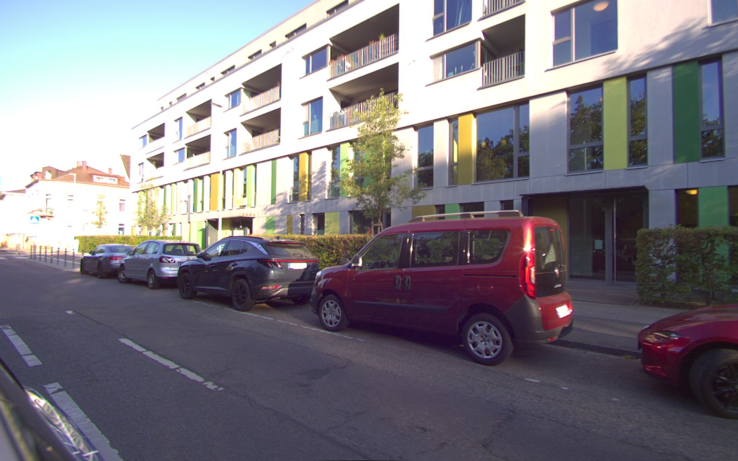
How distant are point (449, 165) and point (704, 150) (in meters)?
8.45

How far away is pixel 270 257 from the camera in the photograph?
26.6ft

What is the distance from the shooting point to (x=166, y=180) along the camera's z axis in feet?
121

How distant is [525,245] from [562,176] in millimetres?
10669

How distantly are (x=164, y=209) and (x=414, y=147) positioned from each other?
2899 cm

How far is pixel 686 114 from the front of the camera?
11.4 metres

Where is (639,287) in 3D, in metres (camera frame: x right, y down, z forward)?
(7.51, 1.55, 10.41)

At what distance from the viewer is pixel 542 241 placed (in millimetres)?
4529

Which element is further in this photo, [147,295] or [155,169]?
[155,169]

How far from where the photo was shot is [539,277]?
4.53m

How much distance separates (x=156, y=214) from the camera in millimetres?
38644

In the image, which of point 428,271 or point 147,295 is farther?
point 147,295

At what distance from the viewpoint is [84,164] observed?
58.3m

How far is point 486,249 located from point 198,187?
3246 centimetres

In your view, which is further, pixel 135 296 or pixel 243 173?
pixel 243 173

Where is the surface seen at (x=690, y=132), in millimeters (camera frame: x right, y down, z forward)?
(9703, -2787, 11354)

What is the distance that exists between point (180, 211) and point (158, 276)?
83.1 feet

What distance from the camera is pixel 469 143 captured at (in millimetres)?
16053

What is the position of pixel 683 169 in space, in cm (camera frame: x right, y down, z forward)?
(956, -172, 1144)

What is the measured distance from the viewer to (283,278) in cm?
810

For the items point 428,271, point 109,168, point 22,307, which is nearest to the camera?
point 428,271

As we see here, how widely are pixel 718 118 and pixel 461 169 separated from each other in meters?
10.1

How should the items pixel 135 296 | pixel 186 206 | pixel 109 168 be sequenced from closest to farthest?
pixel 135 296
pixel 186 206
pixel 109 168
